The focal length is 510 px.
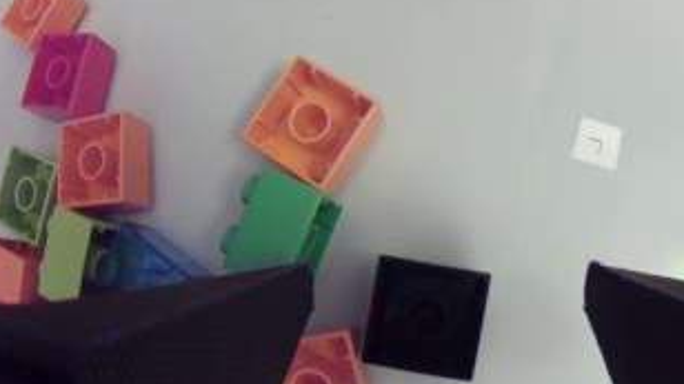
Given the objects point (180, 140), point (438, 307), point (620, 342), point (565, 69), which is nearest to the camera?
point (620, 342)

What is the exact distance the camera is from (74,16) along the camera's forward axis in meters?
0.194

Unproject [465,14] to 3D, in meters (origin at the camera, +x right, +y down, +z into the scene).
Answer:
(0.043, -0.064, 0.169)

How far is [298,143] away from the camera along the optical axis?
0.500 ft

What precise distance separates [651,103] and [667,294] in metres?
0.114

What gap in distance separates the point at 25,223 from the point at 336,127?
0.131 meters

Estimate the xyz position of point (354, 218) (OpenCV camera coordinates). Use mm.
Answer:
(4, 9, 166)

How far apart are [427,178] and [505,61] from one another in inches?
1.96

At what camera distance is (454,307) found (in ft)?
0.445

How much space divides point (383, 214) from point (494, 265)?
4.0 cm

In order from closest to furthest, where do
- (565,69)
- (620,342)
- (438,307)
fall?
(620,342) < (438,307) < (565,69)

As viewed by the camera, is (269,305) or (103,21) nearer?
(269,305)

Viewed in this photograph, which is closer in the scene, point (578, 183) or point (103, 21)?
point (578, 183)

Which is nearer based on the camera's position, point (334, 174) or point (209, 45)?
point (334, 174)

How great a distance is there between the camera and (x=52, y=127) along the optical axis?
0.643 feet

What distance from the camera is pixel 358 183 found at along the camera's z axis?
168 millimetres

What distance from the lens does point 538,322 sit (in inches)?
5.92

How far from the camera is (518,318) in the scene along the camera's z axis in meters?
0.152

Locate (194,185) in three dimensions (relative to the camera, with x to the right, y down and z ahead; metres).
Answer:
(-0.054, -0.002, 0.178)

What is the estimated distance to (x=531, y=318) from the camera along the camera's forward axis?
0.151 m

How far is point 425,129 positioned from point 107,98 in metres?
0.130

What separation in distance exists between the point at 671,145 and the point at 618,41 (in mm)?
43

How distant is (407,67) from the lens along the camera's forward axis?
0.170m
